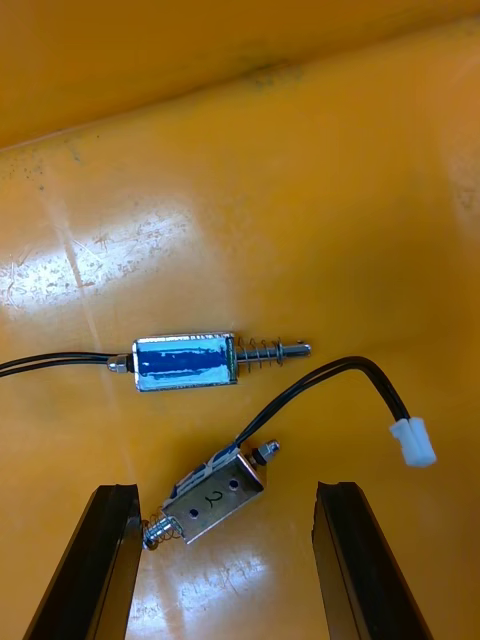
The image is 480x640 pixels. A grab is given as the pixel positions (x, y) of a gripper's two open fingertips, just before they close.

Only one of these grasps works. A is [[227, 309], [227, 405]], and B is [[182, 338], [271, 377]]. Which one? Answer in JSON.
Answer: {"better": "A", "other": "finger_hits_object"}

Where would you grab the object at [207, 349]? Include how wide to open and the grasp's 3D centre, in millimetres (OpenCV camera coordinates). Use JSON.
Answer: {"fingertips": [[195, 298], [204, 416]], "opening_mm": 38, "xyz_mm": [-10, 15, 126]}

